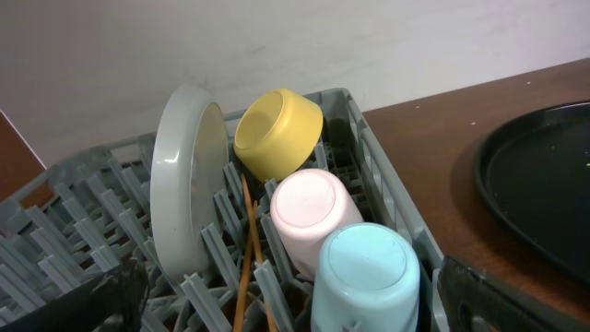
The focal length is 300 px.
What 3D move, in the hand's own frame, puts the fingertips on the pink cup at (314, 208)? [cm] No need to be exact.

The hand-frame displacement from the fingertips to the pink cup at (314, 208) is 1 cm right, 4 cm down and 10 cm forward.

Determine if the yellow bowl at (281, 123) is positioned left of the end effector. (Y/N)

Y

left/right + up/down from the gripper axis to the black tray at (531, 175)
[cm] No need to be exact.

To center the black tray at (531, 175) on the tool axis, the gripper moves 27 cm right and 9 cm down.

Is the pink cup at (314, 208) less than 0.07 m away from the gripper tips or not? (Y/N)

N

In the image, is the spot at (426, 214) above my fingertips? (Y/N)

Y.

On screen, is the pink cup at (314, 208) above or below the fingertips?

In the photo, the pink cup at (314, 208) is above the fingertips.

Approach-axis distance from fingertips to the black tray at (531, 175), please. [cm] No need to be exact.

23 cm in the pointing direction.

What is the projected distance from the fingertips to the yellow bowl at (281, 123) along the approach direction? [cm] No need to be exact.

Approximately 23 cm.

